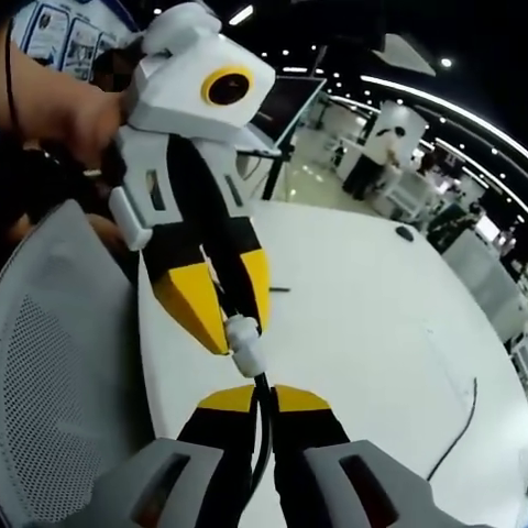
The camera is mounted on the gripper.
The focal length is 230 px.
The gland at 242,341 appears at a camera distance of 0.11 m.
